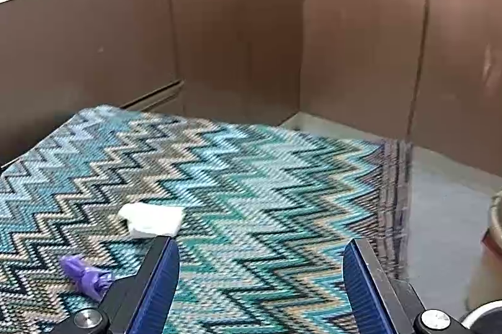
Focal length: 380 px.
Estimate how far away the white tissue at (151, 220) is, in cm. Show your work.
Real size ≈ 6.5 cm
Edge pixels: (126, 220), (182, 220)
Size in the image = 182 − 126 = 56 px
Depth = focal length × real size ÷ size in the image = 380 × 6.5 ÷ 56 = 44.1 cm
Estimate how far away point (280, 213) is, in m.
0.46
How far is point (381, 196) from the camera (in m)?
0.47
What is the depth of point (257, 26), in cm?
113.8
